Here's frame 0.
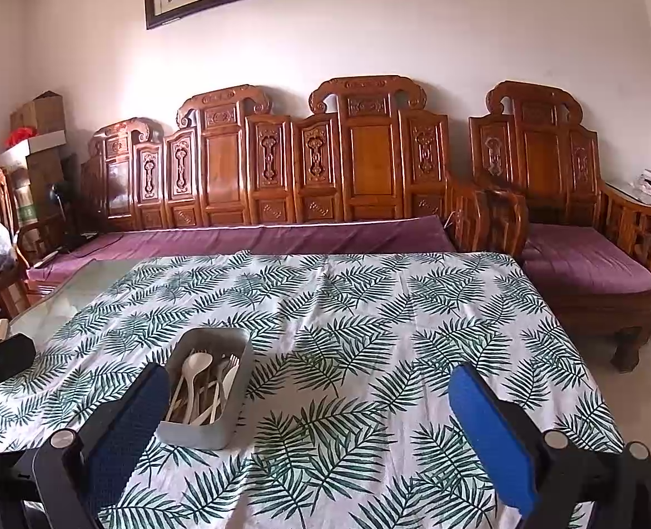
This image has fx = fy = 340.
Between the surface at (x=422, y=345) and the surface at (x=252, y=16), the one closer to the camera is the surface at (x=422, y=345).
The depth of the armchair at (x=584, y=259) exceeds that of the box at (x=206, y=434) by 1.9 feet.
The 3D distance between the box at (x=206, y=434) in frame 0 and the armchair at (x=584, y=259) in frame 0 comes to 4.0 feet.
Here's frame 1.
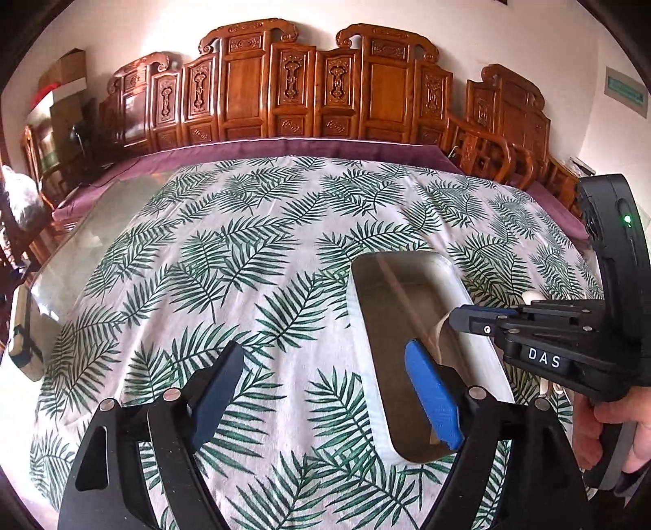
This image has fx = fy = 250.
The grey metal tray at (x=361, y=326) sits 0.7 feet from the camera.
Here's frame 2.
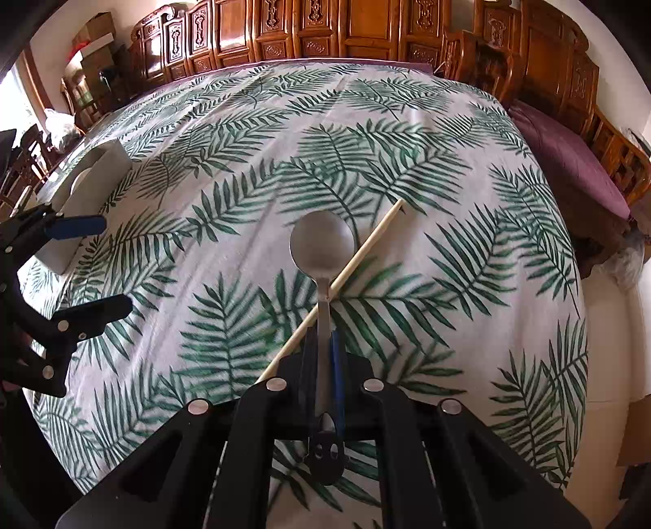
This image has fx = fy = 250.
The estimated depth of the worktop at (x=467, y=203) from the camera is 0.6 feet.
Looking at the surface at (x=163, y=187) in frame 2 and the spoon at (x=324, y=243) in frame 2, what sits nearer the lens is the spoon at (x=324, y=243) in frame 2.
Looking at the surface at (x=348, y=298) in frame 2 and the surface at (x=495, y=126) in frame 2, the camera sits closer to the surface at (x=348, y=298) in frame 2.
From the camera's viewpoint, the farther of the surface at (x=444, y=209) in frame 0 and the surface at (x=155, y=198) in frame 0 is the surface at (x=155, y=198) in frame 0.
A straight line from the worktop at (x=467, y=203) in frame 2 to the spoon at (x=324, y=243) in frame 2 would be 0.4 feet long.
